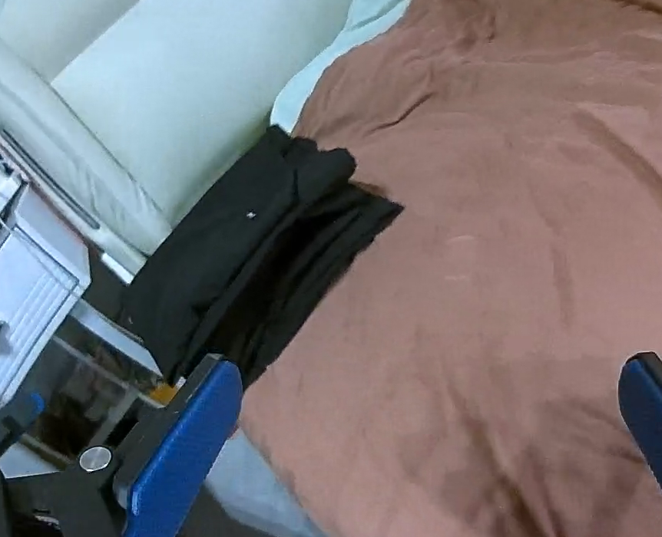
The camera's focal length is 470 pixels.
Figure out the depth difference between the surface at (x=336, y=169) and the closer surface at (x=639, y=468)
A. 20.7 centimeters
B. 30.5 centimeters
C. 65.8 centimeters
D. 44.8 centimeters

B.

Say which is more distant from the camera: the surface at (x=199, y=120) or the surface at (x=476, y=64).
A. the surface at (x=476, y=64)
B. the surface at (x=199, y=120)

B.

How far is the surface at (x=639, y=468) from the surface at (x=199, y=120)?
A. 713.0 centimeters
B. 90.2 centimeters
C. 179.6 centimeters
D. 357.9 centimeters

B.

Nearer to camera: the surface at (x=366, y=337), or the surface at (x=50, y=143)?
A. the surface at (x=50, y=143)
B. the surface at (x=366, y=337)

B.

The surface at (x=336, y=169) is how far from the surface at (x=61, y=303)?
A. 18.1 centimeters
B. 30.3 centimeters
C. 85.0 centimeters
D. 50.8 centimeters

D.

Need depth of the surface at (x=61, y=303) from the camera.
A. 69.1 centimeters
B. 140.7 centimeters
C. 33.9 centimeters

A.

Could you tell me how far apart the surface at (x=50, y=143) and the surface at (x=476, y=64) really are?
A. 180.9 centimeters
B. 73.6 centimeters
C. 115.4 centimeters

B.

